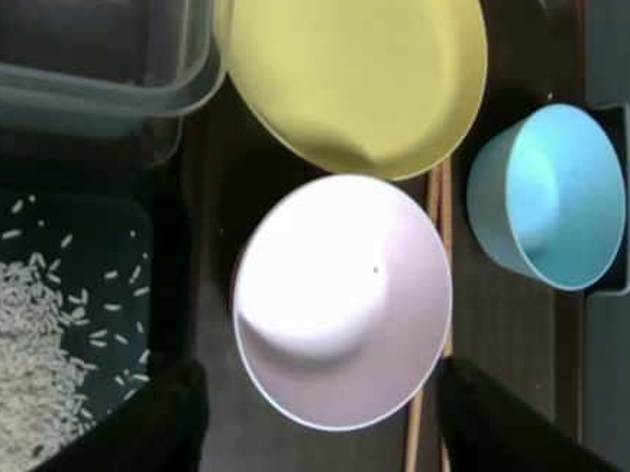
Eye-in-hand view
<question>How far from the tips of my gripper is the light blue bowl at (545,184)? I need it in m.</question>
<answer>Approximately 0.311 meters.</answer>
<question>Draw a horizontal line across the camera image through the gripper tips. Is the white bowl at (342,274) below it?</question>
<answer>No.</answer>
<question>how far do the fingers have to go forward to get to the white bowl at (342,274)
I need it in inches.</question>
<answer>6.2 inches forward.</answer>
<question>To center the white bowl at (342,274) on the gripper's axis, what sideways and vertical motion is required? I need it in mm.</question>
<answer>The gripper should go 14 millimeters right and 80 millimeters down.</answer>
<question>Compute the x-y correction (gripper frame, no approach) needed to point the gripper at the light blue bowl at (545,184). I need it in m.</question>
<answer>Move 0.169 meters right and 0.064 meters down.</answer>
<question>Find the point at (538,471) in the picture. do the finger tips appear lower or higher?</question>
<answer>The finger tips are higher in the picture.</answer>
